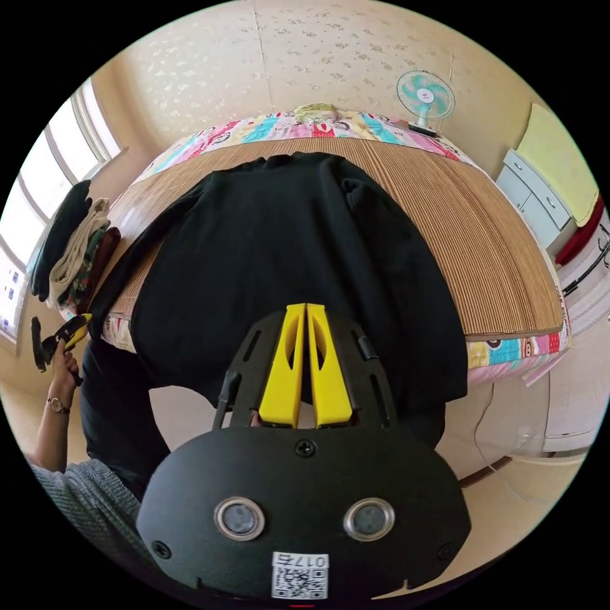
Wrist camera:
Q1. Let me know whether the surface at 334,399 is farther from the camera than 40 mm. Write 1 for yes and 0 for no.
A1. 1

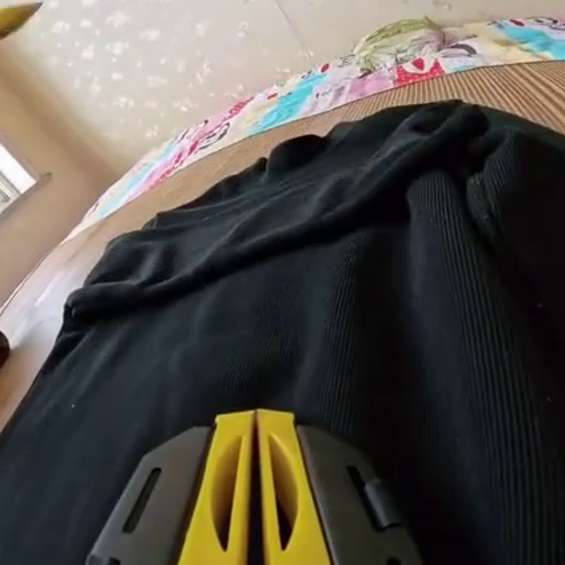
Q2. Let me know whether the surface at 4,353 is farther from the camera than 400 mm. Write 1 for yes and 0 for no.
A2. 1

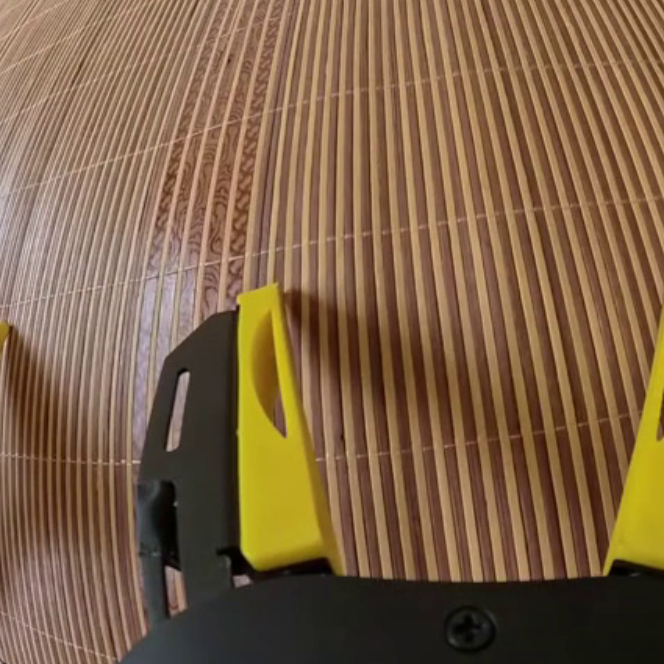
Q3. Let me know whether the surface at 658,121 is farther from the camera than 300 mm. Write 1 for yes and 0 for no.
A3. 0

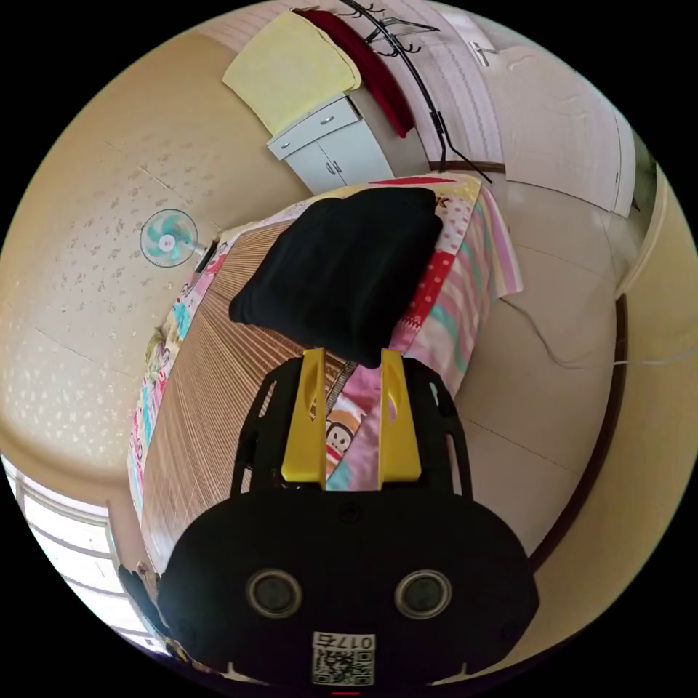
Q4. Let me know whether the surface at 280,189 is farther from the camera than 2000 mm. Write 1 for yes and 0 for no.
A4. 0

